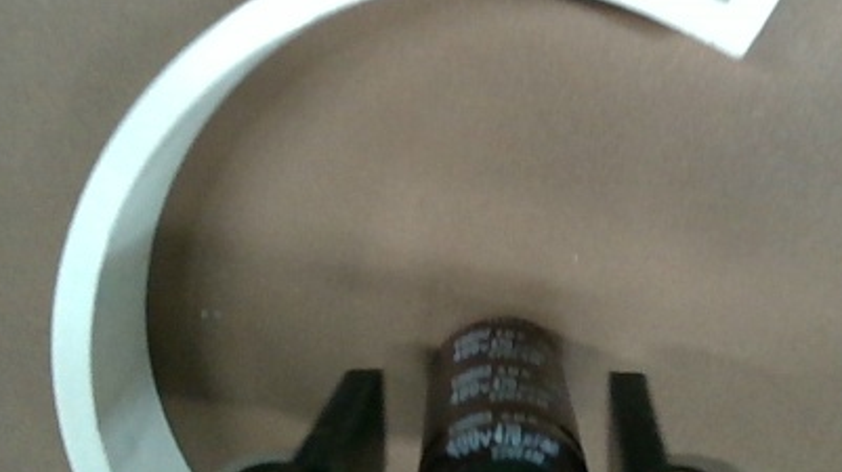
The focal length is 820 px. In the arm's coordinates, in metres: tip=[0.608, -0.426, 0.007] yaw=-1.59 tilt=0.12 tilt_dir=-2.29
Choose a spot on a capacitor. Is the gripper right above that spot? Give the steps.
Capacitor: at (507, 445)
Spot straight below the gripper: (493, 446)
Gap right in the picture: about 0.002 m
Gap up in the picture: about 0.021 m
Picture right, in the arm's axes = (cos(yaw), sin(yaw)) = (cos(-1.59), sin(-1.59)) = (-0.019, -1.000)
Picture up, in the arm's axes = (-sin(yaw), cos(yaw)) = (1.000, -0.019)
Move = gap right * picture right + gap up * picture up = 0.002 * (-0.019, -1.000) + 0.021 * (1.000, -0.019) = (0.021, -0.002) m
Goal = tip + move = (0.608, -0.426) + (0.021, -0.002) = (0.629, -0.428) m
Length of the move = sqrt(0.021^2 + (-0.002)^2) = 0.021 m
Lined up (within 0.02 m)? 0.021 >= 0.02, so no
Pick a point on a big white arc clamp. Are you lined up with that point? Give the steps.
Big white arc clamp: at (181, 110)
Spot straight below the gripper: (493, 446)
Gap right in the picture: about -0.049 m
Gap up in the picture: about 0.072 m
Picture right, in the arm's axes = (cos(yaw), sin(yaw)) = (cos(-1.59), sin(-1.59)) = (-0.019, -1.000)
Picture up, in the arm's axes = (-sin(yaw), cos(yaw)) = (1.000, -0.019)
Move = gap right * picture right + gap up * picture up = -0.049 * (-0.019, -1.000) + 0.072 * (1.000, -0.019) = (0.073, 0.048) m
Goal = tip + move = (0.608, -0.426) + (0.073, 0.048) = (0.681, -0.378) m
Length of the move = sqrt(0.073^2 + 0.048^2) = 0.087 m
Lined up (within 0.02 m)? 0.087 >= 0.02, so no
